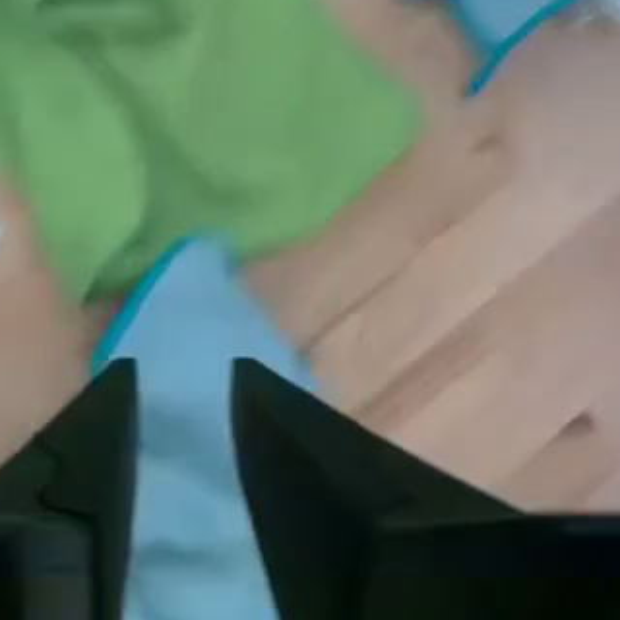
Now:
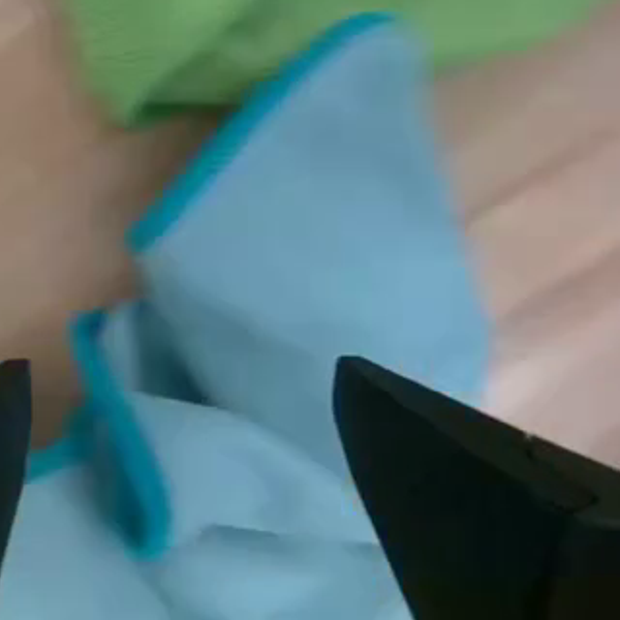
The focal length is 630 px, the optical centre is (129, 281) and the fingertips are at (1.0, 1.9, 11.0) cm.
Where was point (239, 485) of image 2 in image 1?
[162, 505]
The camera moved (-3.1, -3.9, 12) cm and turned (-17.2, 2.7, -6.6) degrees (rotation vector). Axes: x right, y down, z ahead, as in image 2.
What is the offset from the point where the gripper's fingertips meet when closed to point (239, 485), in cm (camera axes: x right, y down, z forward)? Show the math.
Match in image 1: (162, 505)
Lens distortion: small
Corrected for the turn = (162, 505) rotated by (17.2, -2.7, 6.6) degrees = (117, 308)
Parallax in y = 308 − 485 = -177 px
Pixels from centre = 308 − 281 = 27 px
Depth = (focal length × move down − pixels from centre × move ahead) / parallax = (630 × (-3.9) − 27 × 12) / (-177) = (-2457 − 324) / (-177) = -2781 / (-177) = 15.7 cm
Right of the camera = (x − centre x) × depth / focal length = (239 − 129) × 15.7 / 630 = 2.7 cm
Down from the camera = (y − centre y) × depth / focal length = (485 − 281) × 15.7 / 630 = 5.1 cm
From the fingertips = (right, down, depth) − fingertips = (2.7, 5.1, 15.7) − (1.0, 1.9, 11.0) = (1.7, 3.2, 4.7) cm
Between the fingers? no
